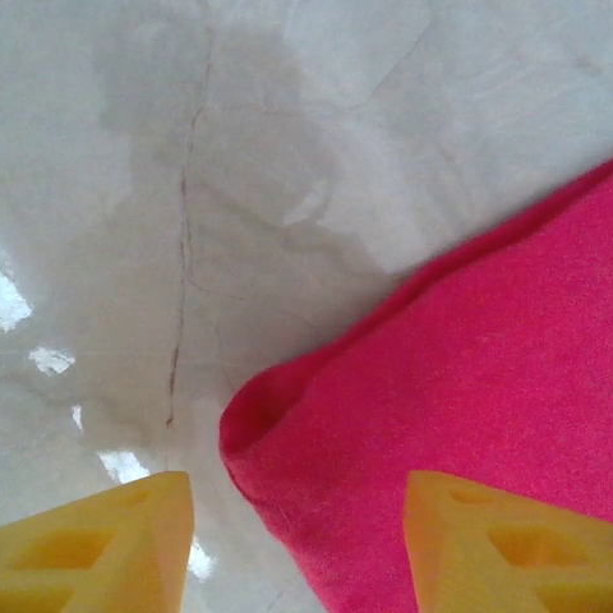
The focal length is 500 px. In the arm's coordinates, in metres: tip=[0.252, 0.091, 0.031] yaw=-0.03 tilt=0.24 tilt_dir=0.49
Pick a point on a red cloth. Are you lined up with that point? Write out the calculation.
Red cloth: at (535, 367)
Spot straight below the gripper: (287, 466)
Offset right in the picture ≈ 0.056 m
Offset up in the picture ≈ 0.016 m
Picture right, in the arm's axes = (cos(yaw), sin(yaw)) = (cos(-0.03), sin(-0.03)) = (1.000, -0.030)
Picture up, in the arm's axes = (-sin(yaw), cos(yaw)) = (0.030, 1.000)
Move = offset right × picture right + offset up × picture up = 0.056 × (1.000, -0.030) + 0.016 × (0.030, 1.000) = (0.056, 0.014) m
Target = tip + move = (0.252, 0.091) + (0.056, 0.014) = (0.308, 0.105) m
Distance to move = √(0.056² + 0.014²) = 0.058 m
Lined up (within 0.02 m)? 0.058 ≥ 0.02, so no
